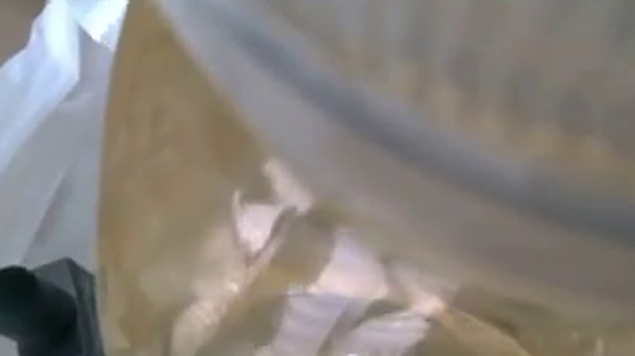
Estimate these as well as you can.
The range from the camera to pixel (x=51, y=184) is 461 mm.
Pixel (x=25, y=88) lies at roughly 460 mm from the camera.
Of pixel (x=33, y=106) and pixel (x=62, y=287), the one sitting further away is pixel (x=33, y=106).
Of pixel (x=78, y=352) and pixel (x=45, y=200), the lower depth value goes to pixel (x=78, y=352).
